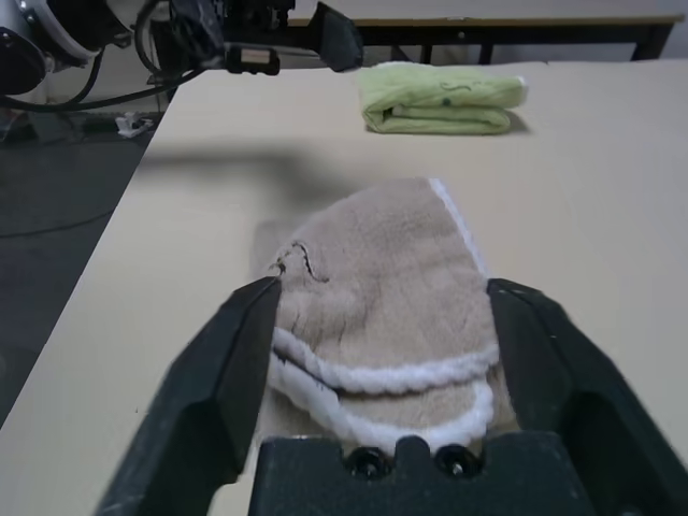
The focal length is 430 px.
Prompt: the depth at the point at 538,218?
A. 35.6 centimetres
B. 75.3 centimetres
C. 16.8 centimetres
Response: A. 35.6 centimetres

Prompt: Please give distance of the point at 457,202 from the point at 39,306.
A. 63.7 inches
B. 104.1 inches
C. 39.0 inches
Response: A. 63.7 inches

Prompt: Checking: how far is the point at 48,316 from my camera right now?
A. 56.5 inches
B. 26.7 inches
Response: A. 56.5 inches

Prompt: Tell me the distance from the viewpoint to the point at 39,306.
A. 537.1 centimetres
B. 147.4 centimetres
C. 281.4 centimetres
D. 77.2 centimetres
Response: B. 147.4 centimetres

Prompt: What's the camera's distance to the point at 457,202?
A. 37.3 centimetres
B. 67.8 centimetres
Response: A. 37.3 centimetres

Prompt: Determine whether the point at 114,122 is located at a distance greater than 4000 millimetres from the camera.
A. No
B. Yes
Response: A. No

